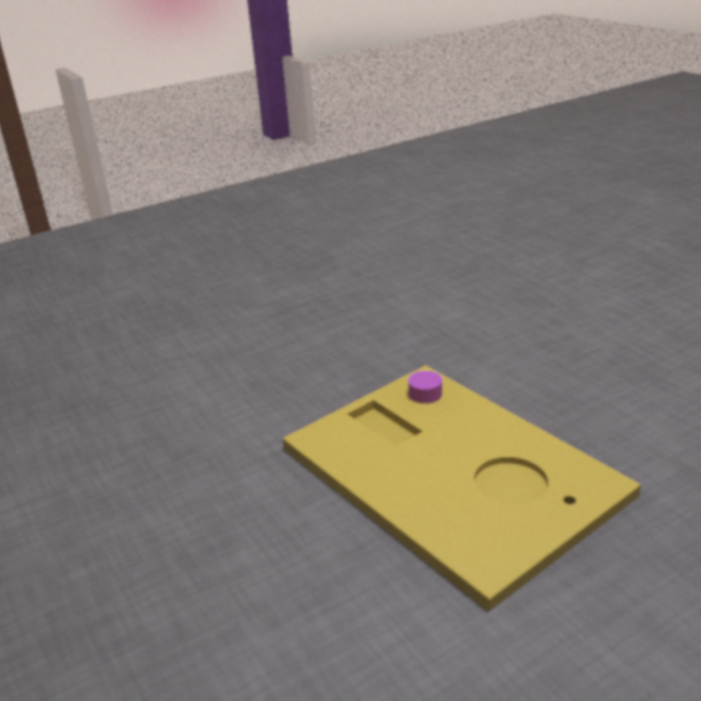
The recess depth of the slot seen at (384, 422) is 0.006 meters.
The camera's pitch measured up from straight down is 59°.
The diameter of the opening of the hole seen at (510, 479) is 0.037 meters.
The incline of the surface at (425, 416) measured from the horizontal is 0°.
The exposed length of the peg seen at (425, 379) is 0.010 meters.
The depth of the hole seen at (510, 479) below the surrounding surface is 0.004 meters.
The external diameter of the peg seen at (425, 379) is 0.020 meters.
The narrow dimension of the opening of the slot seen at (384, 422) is 0.020 meters.
